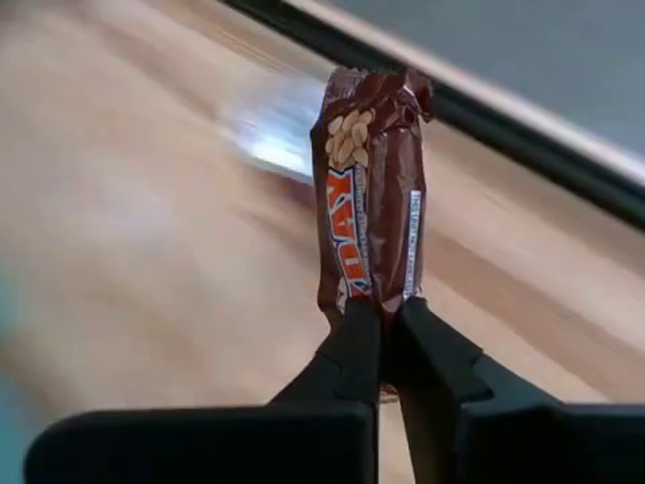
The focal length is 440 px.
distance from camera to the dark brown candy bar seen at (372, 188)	10.4 cm
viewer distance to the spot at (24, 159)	38.8 cm
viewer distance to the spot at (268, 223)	31.3 cm
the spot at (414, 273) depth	10.3 cm
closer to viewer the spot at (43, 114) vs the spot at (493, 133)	the spot at (493, 133)
